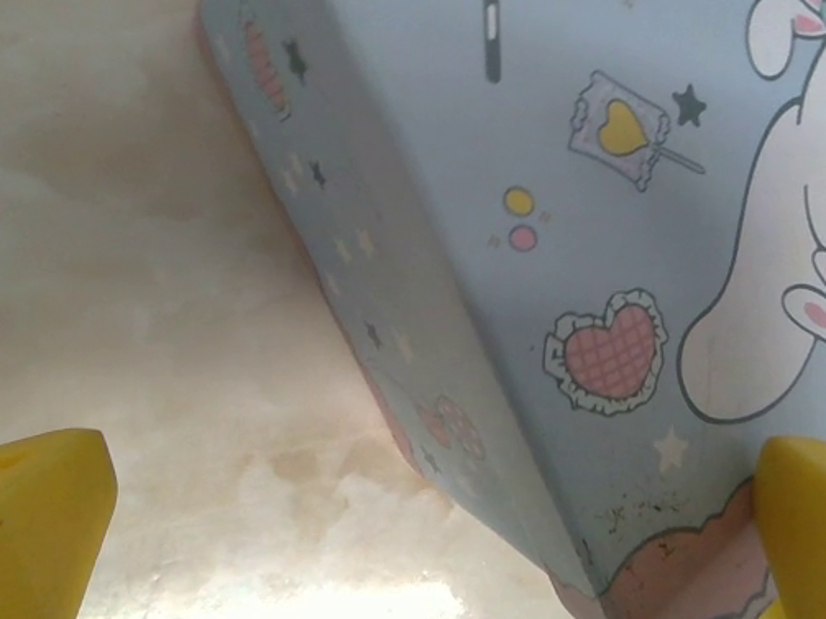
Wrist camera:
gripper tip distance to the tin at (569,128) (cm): 5.2
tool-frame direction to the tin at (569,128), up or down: up
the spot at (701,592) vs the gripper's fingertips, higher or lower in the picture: lower
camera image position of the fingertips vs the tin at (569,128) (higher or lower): lower
